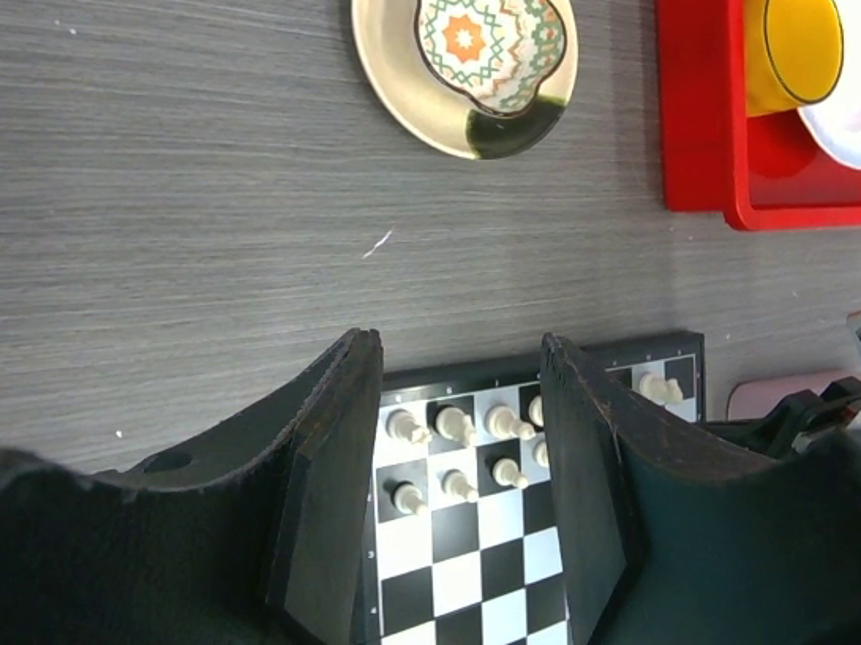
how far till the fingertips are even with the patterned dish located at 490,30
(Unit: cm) 26.8 cm.
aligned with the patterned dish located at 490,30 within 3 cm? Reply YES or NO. NO.
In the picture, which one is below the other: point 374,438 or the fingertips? Point 374,438.
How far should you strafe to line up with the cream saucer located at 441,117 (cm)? 1.3 cm left.
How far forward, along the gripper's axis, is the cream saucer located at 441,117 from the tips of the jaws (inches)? 8.6 in.
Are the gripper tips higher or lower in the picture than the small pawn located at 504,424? Higher.
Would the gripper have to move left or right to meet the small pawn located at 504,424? Right.
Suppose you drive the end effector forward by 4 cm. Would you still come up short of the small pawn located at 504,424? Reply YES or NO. YES.
